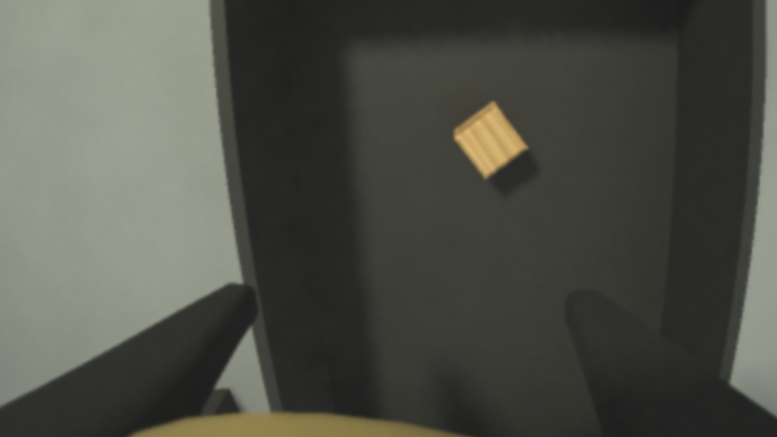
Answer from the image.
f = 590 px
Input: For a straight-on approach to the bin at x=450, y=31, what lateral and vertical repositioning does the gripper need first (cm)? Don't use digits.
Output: One centimetre to the right / six centimetres up
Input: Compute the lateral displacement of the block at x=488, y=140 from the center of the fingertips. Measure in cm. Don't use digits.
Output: Two centimetres to the right
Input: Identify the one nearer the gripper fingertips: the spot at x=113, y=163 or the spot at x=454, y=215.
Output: The spot at x=454, y=215
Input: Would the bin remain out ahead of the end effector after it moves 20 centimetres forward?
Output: No
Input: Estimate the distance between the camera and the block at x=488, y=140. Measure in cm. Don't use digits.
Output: Twenty-one centimetres
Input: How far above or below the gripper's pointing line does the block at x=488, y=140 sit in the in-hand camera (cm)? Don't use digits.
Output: Two centimetres up
